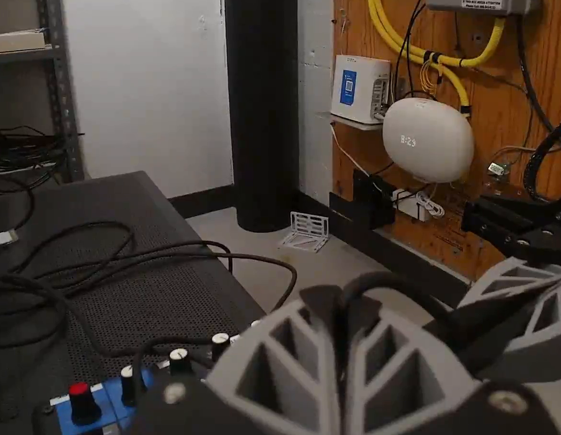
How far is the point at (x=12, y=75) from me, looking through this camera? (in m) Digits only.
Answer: 1.54
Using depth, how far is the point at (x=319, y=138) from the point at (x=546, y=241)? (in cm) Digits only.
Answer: 170
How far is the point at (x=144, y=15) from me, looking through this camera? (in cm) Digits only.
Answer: 171
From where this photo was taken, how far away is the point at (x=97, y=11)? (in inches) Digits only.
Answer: 64
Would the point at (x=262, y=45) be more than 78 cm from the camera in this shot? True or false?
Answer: True
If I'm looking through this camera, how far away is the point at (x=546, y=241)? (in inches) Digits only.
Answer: 8
